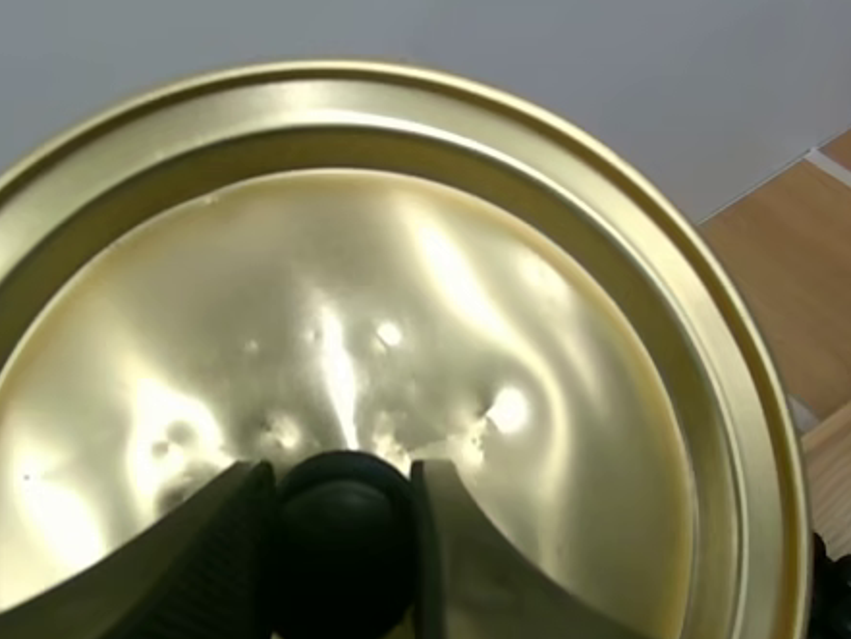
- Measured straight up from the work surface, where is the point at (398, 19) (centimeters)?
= 24.2
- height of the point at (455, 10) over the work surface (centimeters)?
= 23.5
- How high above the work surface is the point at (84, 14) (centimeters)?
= 29.0
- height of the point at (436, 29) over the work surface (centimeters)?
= 23.1
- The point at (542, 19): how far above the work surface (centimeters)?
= 21.1
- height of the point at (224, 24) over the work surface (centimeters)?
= 26.9
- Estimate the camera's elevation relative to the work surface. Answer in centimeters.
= 39.1
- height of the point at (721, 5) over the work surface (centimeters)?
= 16.8
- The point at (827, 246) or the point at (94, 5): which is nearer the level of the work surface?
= point at (827, 246)
